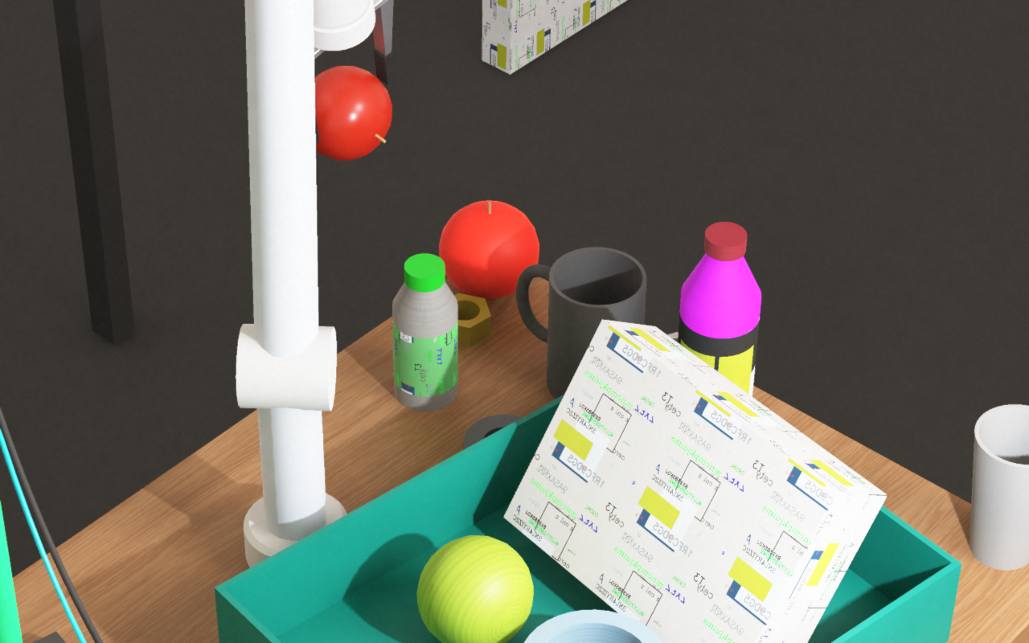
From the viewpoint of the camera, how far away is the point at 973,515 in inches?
71.58

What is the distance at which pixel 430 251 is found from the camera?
3418mm

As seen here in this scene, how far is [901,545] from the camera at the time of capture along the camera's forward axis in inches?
69.37

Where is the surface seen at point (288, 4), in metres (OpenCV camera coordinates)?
(-0.139, -0.195, 1.582)

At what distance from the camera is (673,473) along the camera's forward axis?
1720 millimetres

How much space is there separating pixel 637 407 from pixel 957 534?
10.94 inches

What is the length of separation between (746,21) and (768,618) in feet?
7.543

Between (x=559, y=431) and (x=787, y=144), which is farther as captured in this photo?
(x=787, y=144)

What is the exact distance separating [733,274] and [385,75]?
0.421 meters

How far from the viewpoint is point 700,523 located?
5.585ft

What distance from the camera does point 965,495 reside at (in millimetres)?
3064

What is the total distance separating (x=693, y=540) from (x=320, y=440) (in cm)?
26.3

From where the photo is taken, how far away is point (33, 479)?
3.066 m

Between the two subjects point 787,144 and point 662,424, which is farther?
point 787,144

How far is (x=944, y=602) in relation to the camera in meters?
1.738

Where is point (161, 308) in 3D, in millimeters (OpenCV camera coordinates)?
(-456, -17, 3318)

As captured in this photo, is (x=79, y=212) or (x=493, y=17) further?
(x=493, y=17)
